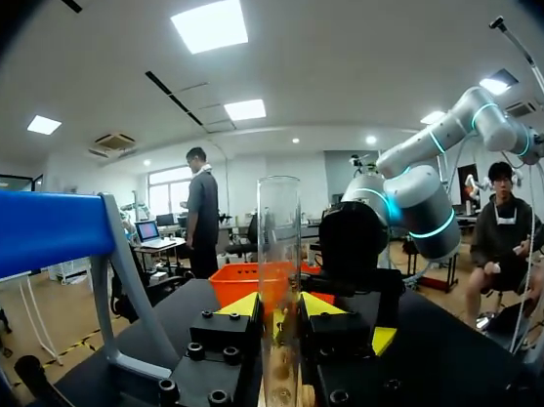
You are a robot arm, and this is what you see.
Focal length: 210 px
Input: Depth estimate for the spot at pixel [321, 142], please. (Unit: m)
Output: 4.714 metres
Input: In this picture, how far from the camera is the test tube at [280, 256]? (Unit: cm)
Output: 9.0 centimetres
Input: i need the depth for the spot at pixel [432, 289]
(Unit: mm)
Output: 1667 millimetres
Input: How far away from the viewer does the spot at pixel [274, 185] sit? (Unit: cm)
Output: 9.2 centimetres
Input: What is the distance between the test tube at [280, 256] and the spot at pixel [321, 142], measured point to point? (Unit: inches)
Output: 196.7 inches
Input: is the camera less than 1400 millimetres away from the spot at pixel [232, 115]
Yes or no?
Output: No
